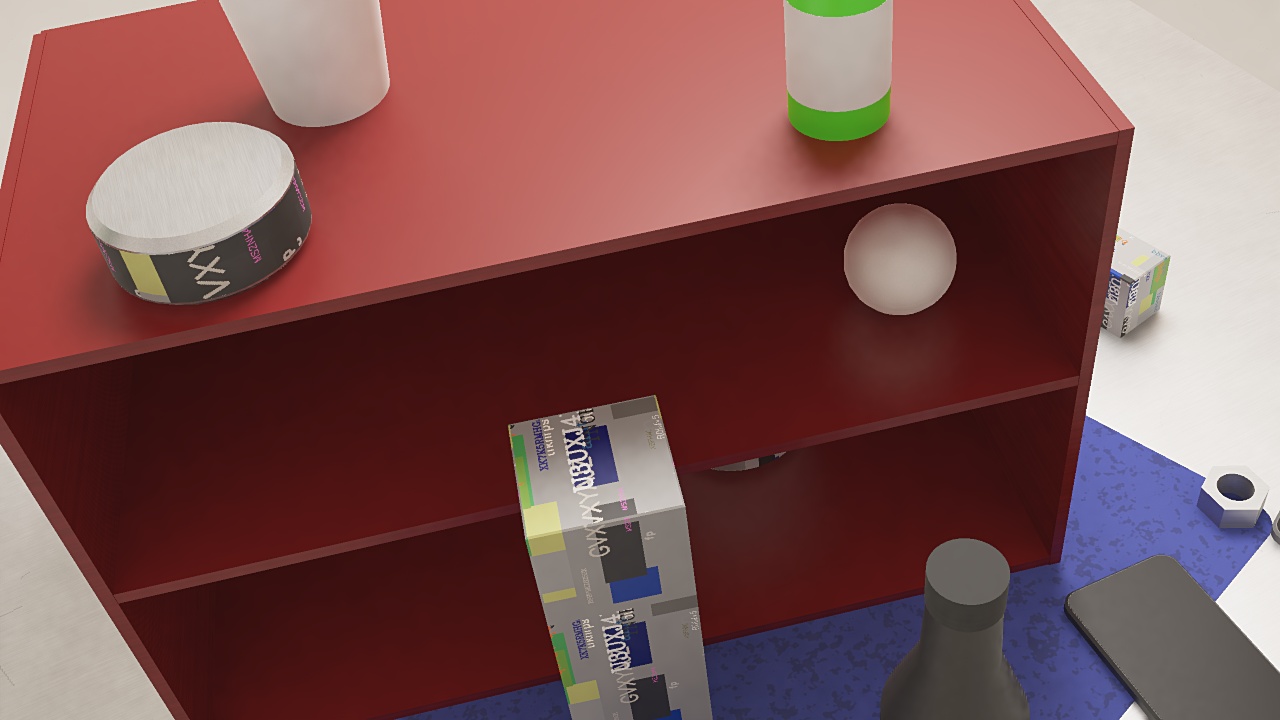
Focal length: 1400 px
**How far does the camera sit from the nut located at (x=1236, y=485)? No need to be exact.**
80 cm

**Give me the range from the camera to the can located at (x=199, y=213). No need to be exact.**
55 cm

**Of the ball located at (x=900, y=259) and the spot at (x=801, y=171), is the latter farther from the camera?**
Nope

**Would you say the box located at (x=613, y=561) sits under 100 cm away from the camera?**
Yep

**Quick one: depth of the spot at (x=1171, y=640)? No need to be exact.**
73 cm

**Checking: how far is the can located at (x=199, y=213) from the ball located at (x=900, y=259)? No need to be exact.**
33 cm

**What distance separates the spot at (x=1049, y=650) from the camera? No need to be exact.**
75 cm

